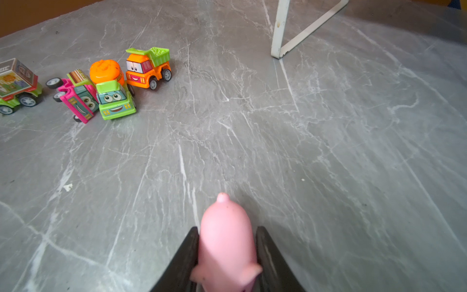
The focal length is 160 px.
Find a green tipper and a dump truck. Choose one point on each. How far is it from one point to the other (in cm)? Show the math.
Green tipper: pixel (158, 55), depth ≈ 17.6 cm
Dump truck: pixel (148, 66), depth ≈ 16.9 cm
Offset in the image plane ≈ 1.6 cm
Depth offset = 17.6 - 16.9 = 0.7 cm
Straight-line distance = √(offset in the image plane² + depth offset²) = √(1.6² + 0.7²) = 1.7 cm
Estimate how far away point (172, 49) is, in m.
0.235
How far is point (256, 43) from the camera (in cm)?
22.8
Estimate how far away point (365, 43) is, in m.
0.211
